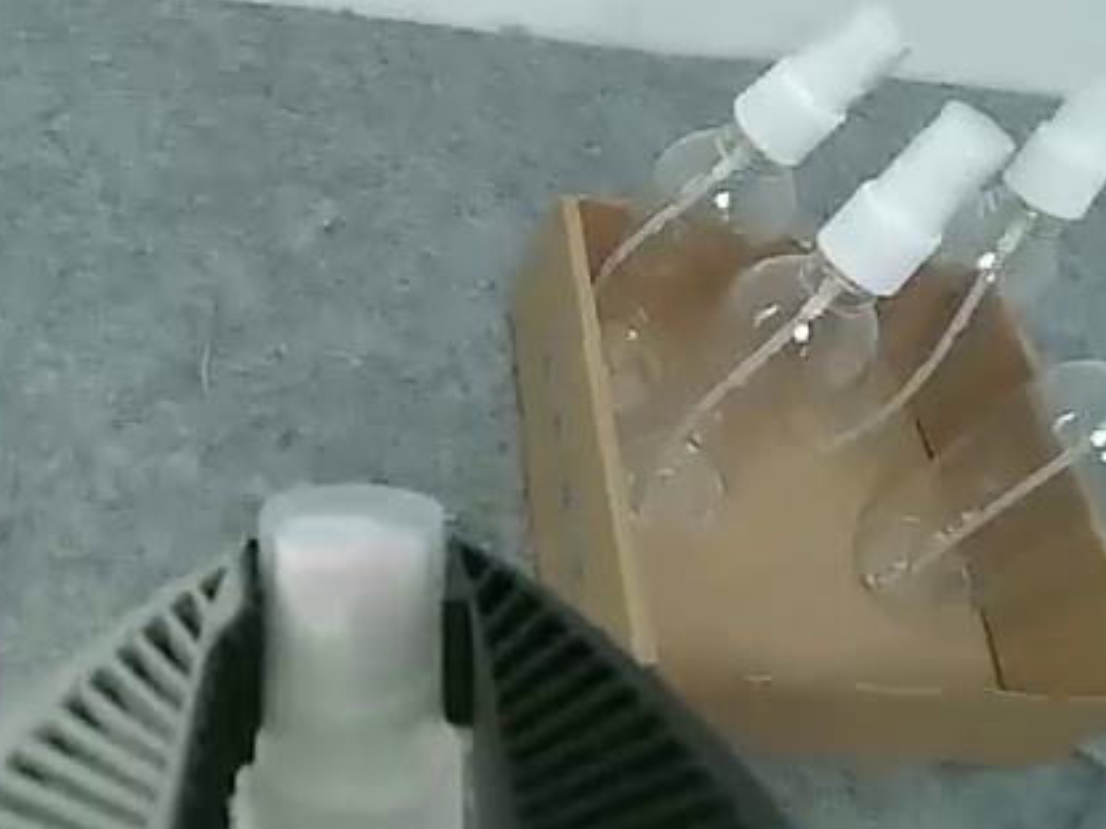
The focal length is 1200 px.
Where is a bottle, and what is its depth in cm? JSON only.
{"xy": [793, 344], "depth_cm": 37.2}
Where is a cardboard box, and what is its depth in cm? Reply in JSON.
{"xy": [753, 612], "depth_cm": 40.7}
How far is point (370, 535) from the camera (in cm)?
12.3
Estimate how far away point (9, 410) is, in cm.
40.0
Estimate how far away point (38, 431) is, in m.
0.397
